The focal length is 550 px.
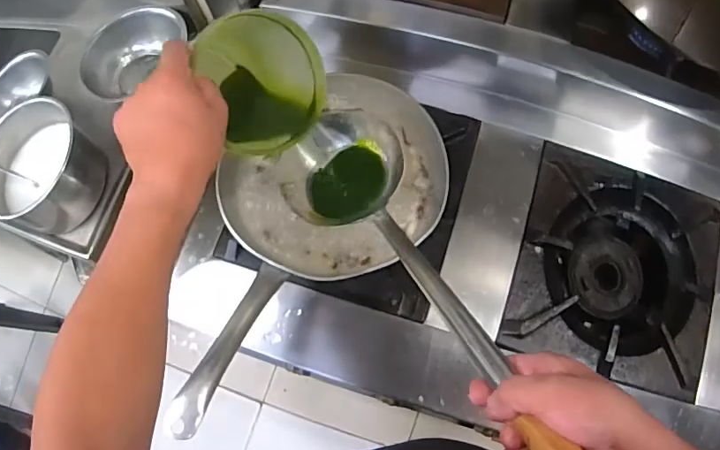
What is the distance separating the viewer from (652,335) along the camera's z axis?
0.672m

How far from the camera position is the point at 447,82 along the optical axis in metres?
0.900

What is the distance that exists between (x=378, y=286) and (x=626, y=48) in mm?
530

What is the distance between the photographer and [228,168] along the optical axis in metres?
0.696

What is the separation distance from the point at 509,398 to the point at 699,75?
0.687 meters

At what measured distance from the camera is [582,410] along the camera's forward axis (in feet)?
1.039

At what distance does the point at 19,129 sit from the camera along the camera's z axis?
689 mm

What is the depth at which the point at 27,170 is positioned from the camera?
704 millimetres

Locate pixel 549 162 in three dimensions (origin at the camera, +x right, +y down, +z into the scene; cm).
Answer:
(27.5, -9.2, 75.2)

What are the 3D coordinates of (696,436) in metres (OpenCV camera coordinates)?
(0.473, 0.283, 0.607)

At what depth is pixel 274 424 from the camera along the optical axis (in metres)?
1.436

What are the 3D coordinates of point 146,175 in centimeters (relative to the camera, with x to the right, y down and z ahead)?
(-17.2, -4.2, 41.5)

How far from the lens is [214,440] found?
145.0 centimetres

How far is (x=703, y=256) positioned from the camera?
0.690 metres
